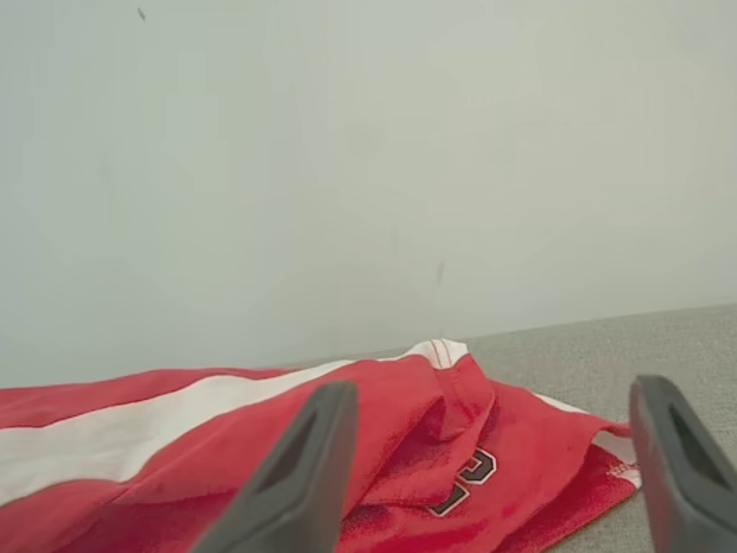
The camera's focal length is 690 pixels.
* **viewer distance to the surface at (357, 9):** 57 centimeters
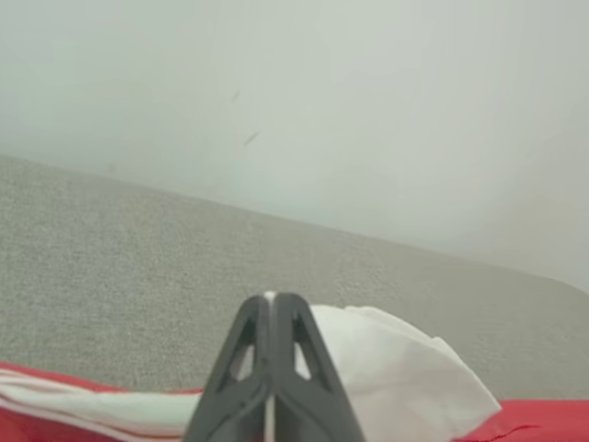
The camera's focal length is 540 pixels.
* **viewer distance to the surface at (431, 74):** 60 centimeters
